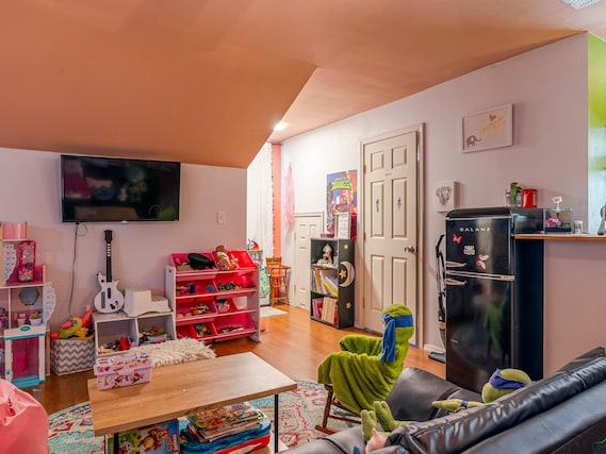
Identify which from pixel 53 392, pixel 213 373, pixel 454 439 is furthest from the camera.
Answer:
pixel 53 392

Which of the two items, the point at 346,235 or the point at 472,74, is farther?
the point at 346,235

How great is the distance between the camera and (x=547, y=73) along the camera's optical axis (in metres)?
2.91

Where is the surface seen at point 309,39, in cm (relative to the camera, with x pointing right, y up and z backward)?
(4, 131, -276)

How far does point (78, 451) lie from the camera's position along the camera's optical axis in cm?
211

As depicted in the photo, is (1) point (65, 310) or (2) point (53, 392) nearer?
(2) point (53, 392)

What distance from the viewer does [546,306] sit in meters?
2.66

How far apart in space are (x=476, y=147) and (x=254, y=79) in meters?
1.97

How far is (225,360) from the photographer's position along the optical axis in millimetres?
2306

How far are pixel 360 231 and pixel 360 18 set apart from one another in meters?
2.59

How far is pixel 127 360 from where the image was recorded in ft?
6.49

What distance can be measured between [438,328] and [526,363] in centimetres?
97

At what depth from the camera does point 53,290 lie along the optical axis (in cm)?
325

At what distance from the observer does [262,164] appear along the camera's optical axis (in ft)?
19.6

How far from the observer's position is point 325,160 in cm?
520

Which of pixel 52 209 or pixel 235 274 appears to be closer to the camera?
pixel 52 209

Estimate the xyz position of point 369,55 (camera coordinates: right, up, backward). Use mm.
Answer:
(506, 1316, -3034)

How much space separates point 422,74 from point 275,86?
1.28 m

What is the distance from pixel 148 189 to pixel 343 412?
101 inches

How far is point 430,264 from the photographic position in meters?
3.79

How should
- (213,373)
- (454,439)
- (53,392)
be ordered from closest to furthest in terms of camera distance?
(454,439)
(213,373)
(53,392)

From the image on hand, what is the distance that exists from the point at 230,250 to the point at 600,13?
3556 mm

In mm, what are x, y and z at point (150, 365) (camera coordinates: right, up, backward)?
(-781, -710, -2016)
